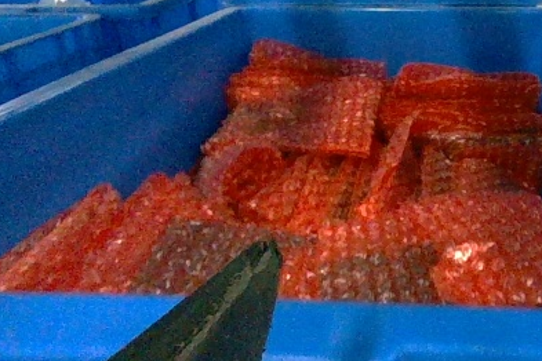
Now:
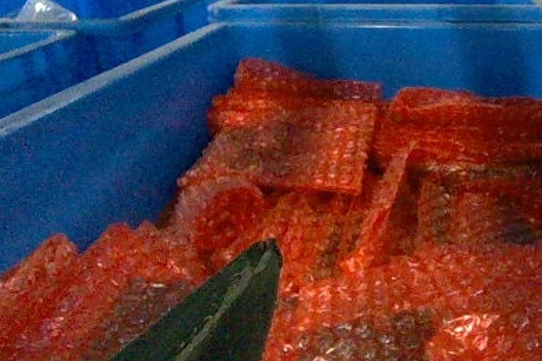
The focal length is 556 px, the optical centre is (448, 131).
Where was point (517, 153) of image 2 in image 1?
[512, 122]
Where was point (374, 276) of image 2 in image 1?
[384, 217]
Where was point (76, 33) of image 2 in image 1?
[101, 17]
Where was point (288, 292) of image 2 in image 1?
[308, 234]
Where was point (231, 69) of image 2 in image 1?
[245, 49]
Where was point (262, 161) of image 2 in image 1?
[278, 129]
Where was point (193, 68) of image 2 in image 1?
[212, 46]
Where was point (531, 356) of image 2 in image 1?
[521, 272]
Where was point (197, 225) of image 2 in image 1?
[224, 180]
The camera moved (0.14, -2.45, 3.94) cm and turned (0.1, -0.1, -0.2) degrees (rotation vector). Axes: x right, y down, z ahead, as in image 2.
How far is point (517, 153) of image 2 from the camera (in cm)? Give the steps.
Match in image 1: (512, 122)
Lens distortion: small
Corrected for the turn = (512, 122) rotated by (-0.1, 0.1, 0.2) degrees = (513, 123)
Disparity in y = 123 - 153 = -30 px
Pixels from centre = 123 - 131 = -8 px
Depth = (focal length * move down - pixels from centre * move ahead) / disparity = (556 * (-2.45) - (-8) * 3.94) / (-30) = (-1362.2 - (-31.52)) / (-30) = -1330.68 / (-30) = 44.4 cm
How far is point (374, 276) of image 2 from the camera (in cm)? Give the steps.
Match in image 1: (384, 217)
Lens distortion: small
Corrected for the turn = (384, 217) rotated by (-0.1, 0.1, 0.2) degrees = (385, 218)
Disparity in y = 218 - 276 = -58 px
Pixels from centre = 218 - 131 = 87 px
Depth = (focal length * move down - pixels from centre * move ahead) / disparity = (556 * (-2.45) - 87 * 3.94) / (-58) = (-1362.2 - 342.78) / (-58) = -1704.98 / (-58) = 29.4 cm
